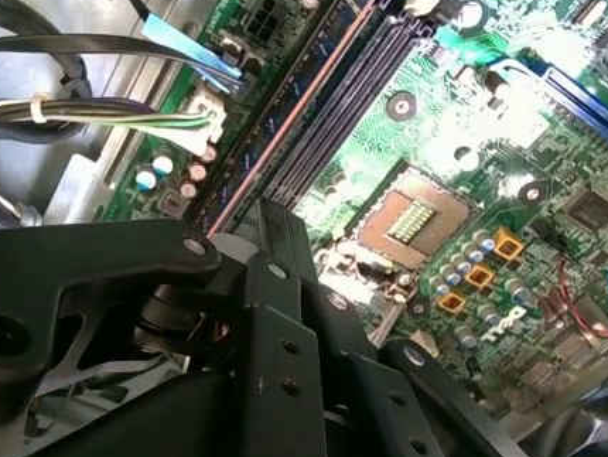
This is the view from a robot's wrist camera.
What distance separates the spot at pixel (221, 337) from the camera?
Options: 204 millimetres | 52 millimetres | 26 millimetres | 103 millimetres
103 millimetres
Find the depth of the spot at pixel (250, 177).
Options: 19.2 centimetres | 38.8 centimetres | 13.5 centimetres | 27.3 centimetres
19.2 centimetres
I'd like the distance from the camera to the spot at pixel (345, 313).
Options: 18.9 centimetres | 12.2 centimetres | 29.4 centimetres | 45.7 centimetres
12.2 centimetres
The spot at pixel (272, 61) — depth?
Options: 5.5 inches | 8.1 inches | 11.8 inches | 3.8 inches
8.1 inches
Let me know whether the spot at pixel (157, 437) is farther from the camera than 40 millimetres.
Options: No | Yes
Yes
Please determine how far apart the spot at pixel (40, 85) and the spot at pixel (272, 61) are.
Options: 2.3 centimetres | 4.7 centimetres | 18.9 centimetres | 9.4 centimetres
9.4 centimetres
